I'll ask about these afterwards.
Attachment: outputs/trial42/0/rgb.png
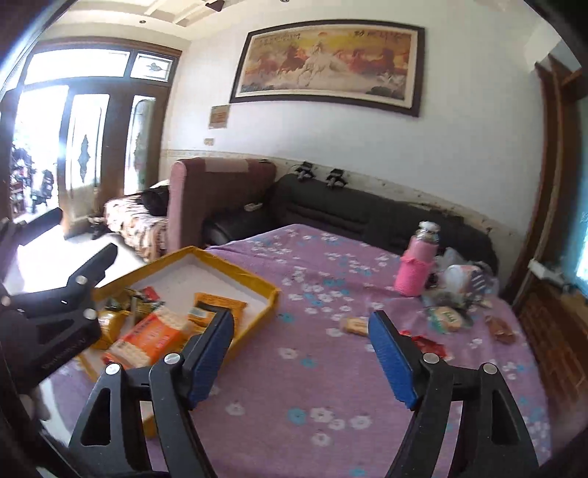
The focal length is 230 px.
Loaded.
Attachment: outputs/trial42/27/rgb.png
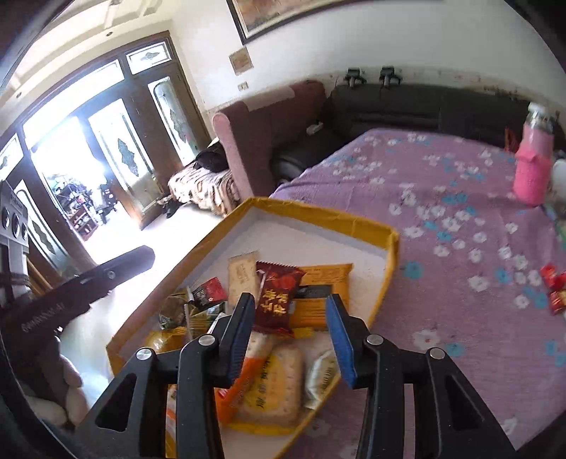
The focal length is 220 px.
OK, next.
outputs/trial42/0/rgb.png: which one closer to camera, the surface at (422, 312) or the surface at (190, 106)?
Comparing how far the surface at (422, 312) and the surface at (190, 106) are from the camera, the nearer is the surface at (422, 312).
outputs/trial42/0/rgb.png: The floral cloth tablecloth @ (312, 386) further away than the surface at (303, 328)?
Nope
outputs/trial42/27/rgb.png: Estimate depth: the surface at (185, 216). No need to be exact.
The camera sees the surface at (185, 216) at a depth of 2.2 m.
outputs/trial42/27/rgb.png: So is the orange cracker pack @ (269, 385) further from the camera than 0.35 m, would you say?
Nope
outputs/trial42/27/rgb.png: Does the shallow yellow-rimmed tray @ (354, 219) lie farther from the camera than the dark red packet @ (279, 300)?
Yep
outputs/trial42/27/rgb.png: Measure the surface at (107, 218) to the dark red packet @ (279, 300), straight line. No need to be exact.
Going straight from the surface at (107, 218) to the dark red packet @ (279, 300) covers 4.6 m.
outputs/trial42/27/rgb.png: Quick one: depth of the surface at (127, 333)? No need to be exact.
The surface at (127, 333) sits 0.2 m from the camera.
